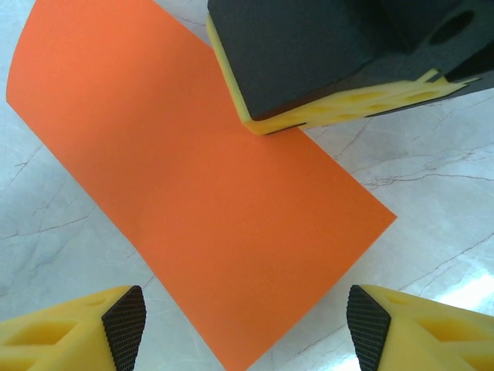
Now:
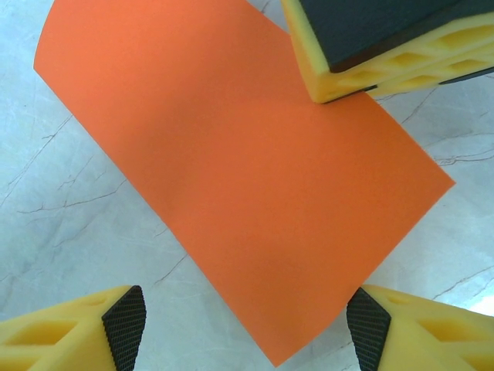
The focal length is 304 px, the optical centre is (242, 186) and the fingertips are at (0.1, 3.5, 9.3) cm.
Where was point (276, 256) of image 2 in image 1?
[233, 275]
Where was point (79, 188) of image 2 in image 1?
[53, 213]
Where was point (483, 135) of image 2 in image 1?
[417, 157]
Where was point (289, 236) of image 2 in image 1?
[244, 255]
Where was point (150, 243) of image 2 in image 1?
[121, 264]
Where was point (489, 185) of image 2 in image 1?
[423, 202]
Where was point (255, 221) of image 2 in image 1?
[214, 243]
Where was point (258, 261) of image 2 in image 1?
[217, 279]
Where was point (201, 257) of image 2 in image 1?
[166, 277]
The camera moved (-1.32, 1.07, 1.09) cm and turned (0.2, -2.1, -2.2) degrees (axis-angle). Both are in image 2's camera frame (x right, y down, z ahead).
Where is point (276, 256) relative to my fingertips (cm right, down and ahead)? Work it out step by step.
In image 1: (233, 275)
Lens distortion: small
With the camera's turn undone = (233, 275) rotated by (-0.2, 2.1, 2.2) degrees = (241, 276)
Shift in x = 241 - 276 = -35 px
Pixels from centre = 241 - 242 = -1 px
Depth = (focal length × move right - pixels from centre × move ahead) / shift = (304 × (-1.32) - (-1) × 1.09) / (-35) = (-401.28 - (-1.09)) / (-35) = -400.19 / (-35) = 11.4 cm
Right of the camera = (x - centre x) × depth / focal length = (276 - 242) × 11.4 / 304 = 1.3 cm
Down from the camera = (y - centre y) × depth / focal length = (256 - 186) × 11.4 / 304 = 2.6 cm
From the fingertips = (right, down, depth) - fingertips = (1.3, 2.6, 11.4) - (0.1, 3.5, 9.3) = (1.2, -0.9, 2.1) cm
Is that point where the fingertips would close? no
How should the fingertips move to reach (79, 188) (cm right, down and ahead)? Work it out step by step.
In image 1: (53, 213)
Lens distortion: small
With the camera's turn undone = (53, 213) rotated by (-0.2, 2.1, 2.2) degrees = (67, 207)
Shift in y = 207 - 188 = 19 px
Pixels from centre = 207 - 186 = 21 px
Depth = (focal length × move down - pixels from centre × move ahead) / shift = (304 × 1.07 - 21 × 1.09) / 19 = (325.28 - 22.89) / 19 = 302.39 / 19 = 15.9 cm
Right of the camera = (x - centre x) × depth / focal length = (79 - 242) × 15.9 / 304 = -8.5 cm
Down from the camera = (y - centre y) × depth / focal length = (188 - 186) × 15.9 / 304 = 0.1 cm
From the fingertips = (right, down, depth) - fingertips = (-8.5, 0.1, 15.9) - (0.1, 3.5, 9.3) = (-8.6, -3.4, 6.6) cm
Is that point where the fingertips would close? no
